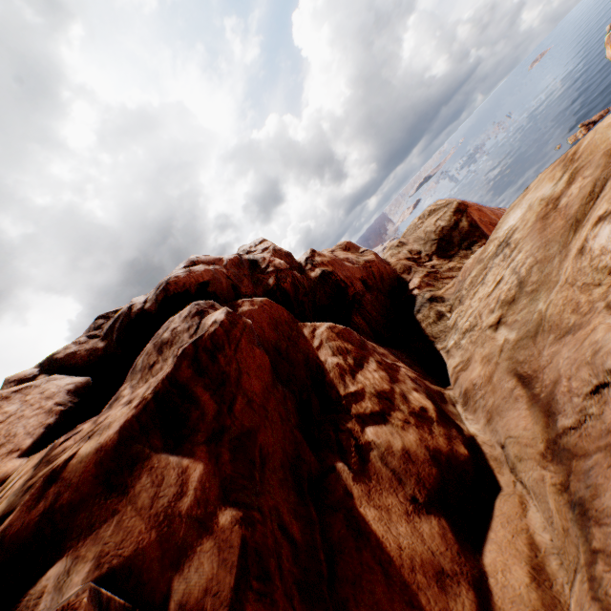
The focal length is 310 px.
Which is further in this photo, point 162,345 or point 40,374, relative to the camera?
point 40,374

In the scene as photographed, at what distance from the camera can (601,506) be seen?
14.4ft

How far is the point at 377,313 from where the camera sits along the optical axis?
17.5m

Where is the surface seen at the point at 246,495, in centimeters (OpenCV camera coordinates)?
(-103, 334, 536)

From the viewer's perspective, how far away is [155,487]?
4.80 m

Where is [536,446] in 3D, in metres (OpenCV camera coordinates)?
(4.74, 2.90, 6.29)

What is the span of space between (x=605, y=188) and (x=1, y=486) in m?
13.6

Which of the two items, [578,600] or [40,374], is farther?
[40,374]

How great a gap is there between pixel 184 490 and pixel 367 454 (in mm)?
4282

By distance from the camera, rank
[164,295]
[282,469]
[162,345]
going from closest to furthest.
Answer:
[282,469], [162,345], [164,295]

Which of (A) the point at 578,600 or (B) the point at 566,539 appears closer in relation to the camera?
(A) the point at 578,600

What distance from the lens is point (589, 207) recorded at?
735 cm

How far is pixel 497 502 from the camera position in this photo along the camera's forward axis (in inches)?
258

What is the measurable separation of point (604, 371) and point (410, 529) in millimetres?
4461

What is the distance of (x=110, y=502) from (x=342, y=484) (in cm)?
442

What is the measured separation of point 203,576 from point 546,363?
7813 millimetres

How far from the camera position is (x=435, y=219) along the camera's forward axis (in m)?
23.2

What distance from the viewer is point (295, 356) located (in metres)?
10.9

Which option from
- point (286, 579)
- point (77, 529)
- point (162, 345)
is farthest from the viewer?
point (162, 345)

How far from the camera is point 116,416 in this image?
5.71m

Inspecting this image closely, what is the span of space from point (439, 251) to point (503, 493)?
17.4 m

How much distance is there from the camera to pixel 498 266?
1094cm

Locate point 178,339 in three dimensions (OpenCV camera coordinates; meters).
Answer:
(-3.48, 0.93, 8.34)
